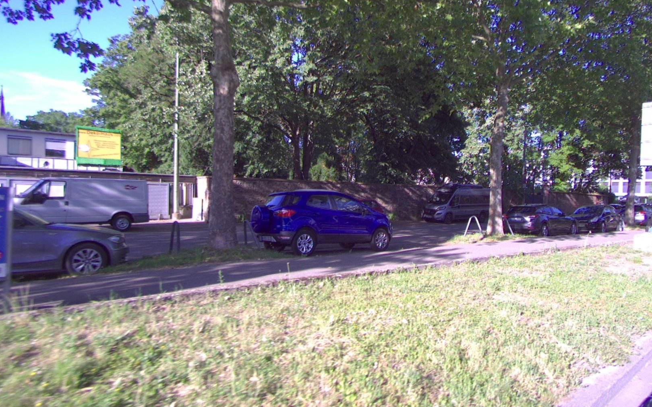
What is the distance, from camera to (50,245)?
6.92 m

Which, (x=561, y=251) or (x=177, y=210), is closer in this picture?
(x=561, y=251)

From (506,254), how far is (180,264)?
6.59 meters

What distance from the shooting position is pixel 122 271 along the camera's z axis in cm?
685

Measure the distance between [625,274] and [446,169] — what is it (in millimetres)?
28694

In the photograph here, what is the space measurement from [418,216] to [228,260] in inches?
865

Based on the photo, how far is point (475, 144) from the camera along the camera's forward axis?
55.5m

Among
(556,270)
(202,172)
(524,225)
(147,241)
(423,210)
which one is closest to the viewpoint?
(556,270)

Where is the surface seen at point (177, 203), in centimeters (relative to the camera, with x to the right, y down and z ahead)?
(-769, -1, 2109)

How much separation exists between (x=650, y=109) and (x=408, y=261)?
399 inches

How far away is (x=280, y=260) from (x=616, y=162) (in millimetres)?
50615

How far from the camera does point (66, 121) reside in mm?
81192

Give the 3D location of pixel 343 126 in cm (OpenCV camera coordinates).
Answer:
(167, -694, 3698)

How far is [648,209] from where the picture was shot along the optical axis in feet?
76.0

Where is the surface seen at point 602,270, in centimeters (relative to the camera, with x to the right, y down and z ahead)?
(514, 121, 729)

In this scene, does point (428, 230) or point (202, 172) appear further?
point (202, 172)

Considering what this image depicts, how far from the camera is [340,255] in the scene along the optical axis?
355 inches

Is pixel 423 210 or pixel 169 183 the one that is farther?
pixel 423 210

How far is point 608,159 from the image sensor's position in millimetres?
50064

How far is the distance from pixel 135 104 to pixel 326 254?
85.2ft

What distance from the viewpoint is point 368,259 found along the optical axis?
835 cm

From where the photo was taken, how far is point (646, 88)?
17.5m

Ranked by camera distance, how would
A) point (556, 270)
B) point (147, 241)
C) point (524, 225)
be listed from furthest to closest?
point (524, 225) > point (147, 241) > point (556, 270)
